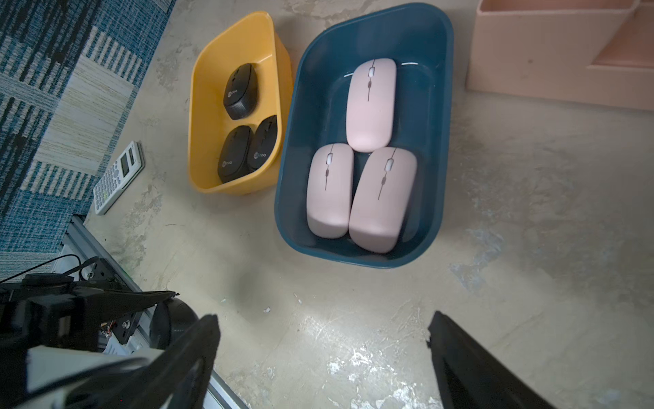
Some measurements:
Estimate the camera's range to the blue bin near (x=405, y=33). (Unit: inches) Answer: 9.8in.
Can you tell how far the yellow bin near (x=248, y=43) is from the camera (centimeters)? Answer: 37.1cm.
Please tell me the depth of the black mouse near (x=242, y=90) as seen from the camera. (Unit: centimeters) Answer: 37.0cm.
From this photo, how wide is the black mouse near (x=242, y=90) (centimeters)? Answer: 5.5cm.
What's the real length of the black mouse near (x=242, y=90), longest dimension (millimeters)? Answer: 86mm.
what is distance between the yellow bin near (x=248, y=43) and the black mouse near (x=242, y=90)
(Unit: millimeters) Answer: 72mm.
